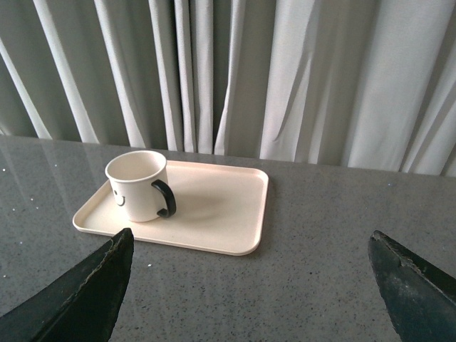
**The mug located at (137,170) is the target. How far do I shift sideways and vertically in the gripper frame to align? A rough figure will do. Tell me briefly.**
You'd move 17cm to the left and 17cm down.

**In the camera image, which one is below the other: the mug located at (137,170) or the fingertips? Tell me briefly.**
In the camera image, the fingertips are below the mug located at (137,170).

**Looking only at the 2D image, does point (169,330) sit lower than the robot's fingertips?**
Yes.

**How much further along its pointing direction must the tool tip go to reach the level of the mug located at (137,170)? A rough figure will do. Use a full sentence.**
The remaining forward travel before the fingers are even with the mug located at (137,170) is 35cm.

